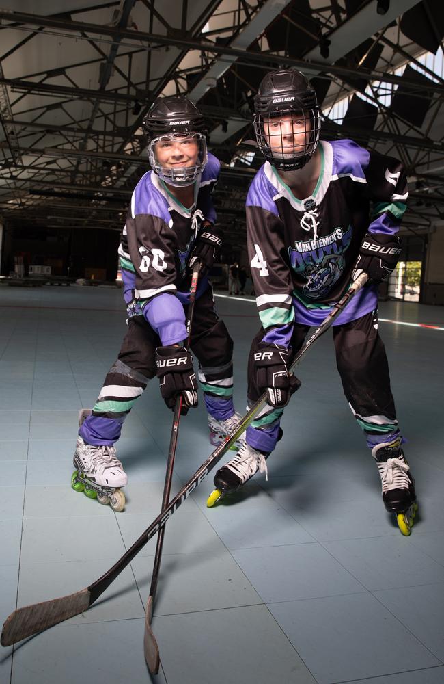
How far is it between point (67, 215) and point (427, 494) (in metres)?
33.6

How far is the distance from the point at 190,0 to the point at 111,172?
13970 millimetres

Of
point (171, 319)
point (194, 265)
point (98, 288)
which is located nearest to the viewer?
point (171, 319)

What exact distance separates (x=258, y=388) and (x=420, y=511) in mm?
874

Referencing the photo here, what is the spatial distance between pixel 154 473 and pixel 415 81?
8442mm

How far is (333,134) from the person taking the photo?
515 inches

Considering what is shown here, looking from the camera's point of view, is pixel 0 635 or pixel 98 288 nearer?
pixel 0 635

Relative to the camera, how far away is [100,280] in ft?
119

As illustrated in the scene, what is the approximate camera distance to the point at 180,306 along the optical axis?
2236mm

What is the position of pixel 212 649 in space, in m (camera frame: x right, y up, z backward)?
(-0.02, -0.79, -1.48)

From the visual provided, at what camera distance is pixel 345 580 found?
1.85 metres

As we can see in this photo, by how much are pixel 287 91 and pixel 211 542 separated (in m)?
1.62

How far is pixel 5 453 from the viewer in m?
2.94

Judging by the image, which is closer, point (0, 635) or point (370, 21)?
point (0, 635)

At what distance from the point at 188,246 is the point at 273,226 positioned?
0.47 m

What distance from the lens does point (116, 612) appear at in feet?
5.42

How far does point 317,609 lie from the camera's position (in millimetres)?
1682

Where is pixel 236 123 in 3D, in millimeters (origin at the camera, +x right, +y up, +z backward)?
(336, 5000, -13242)

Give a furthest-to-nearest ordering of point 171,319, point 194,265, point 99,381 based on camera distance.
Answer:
point 99,381 → point 194,265 → point 171,319

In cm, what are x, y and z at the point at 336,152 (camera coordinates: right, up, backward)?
(44, 73, -222)

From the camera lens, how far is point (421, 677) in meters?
1.40

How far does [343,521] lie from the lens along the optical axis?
2.30 metres

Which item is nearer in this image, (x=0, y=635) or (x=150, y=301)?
(x=0, y=635)
